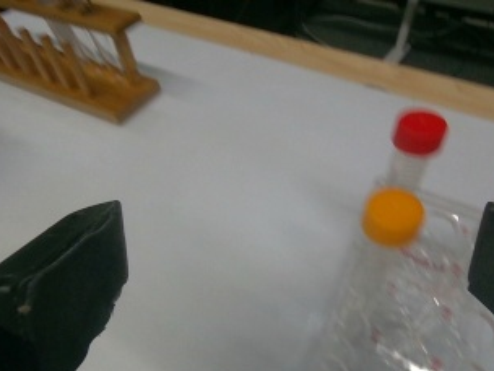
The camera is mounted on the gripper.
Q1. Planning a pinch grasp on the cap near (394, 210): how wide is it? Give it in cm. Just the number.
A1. 2.0

